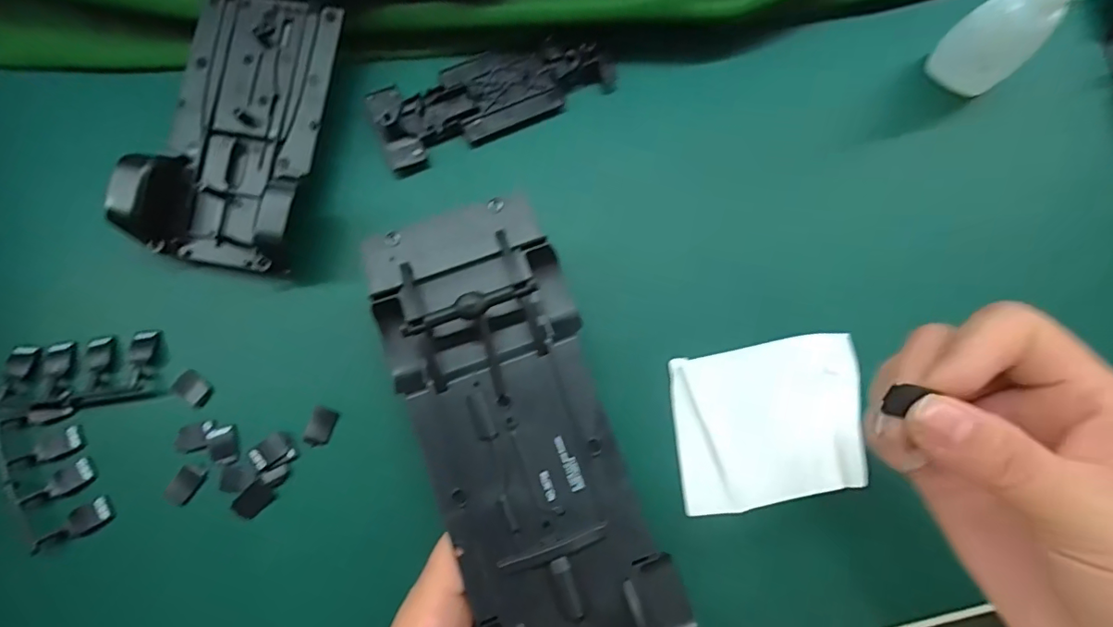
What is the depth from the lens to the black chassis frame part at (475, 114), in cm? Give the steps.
Edge pixels: (379, 137), (600, 49)
True span across the line of sight: about 11.9 cm
Span in pixels = sqrt((600 - 379)^2 + (137 - 49)^2) = 238 px
Focal length: about 520 px
Distance from the camera = focal length * true span / span in pixels = 520 * 11.9 / 238 = 26.0 cm
